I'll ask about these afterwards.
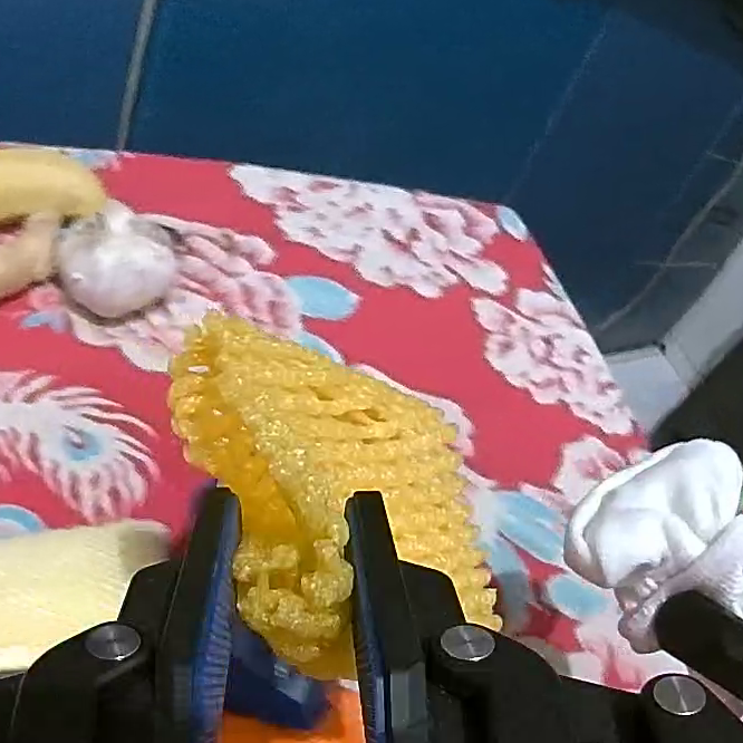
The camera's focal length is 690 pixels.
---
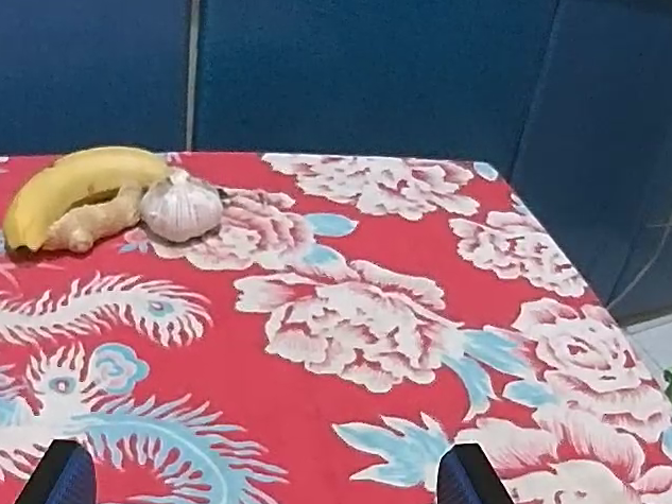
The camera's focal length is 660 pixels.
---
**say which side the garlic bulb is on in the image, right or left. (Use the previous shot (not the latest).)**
left

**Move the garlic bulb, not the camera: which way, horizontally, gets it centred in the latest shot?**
right

